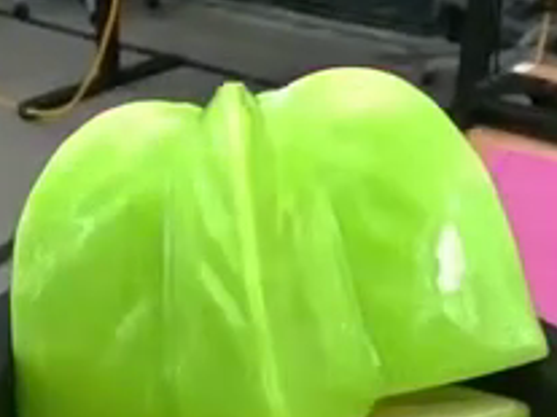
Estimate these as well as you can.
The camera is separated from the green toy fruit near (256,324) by 7.2 cm.
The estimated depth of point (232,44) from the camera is 358.8 cm.
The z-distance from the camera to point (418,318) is 7.8 cm.
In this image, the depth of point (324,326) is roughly 7.5 cm.
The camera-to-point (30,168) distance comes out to 254.0 cm.
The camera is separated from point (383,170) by 8.2 cm.
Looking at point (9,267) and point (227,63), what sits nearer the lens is point (9,267).
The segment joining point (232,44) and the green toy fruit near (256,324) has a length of 358.8 cm.
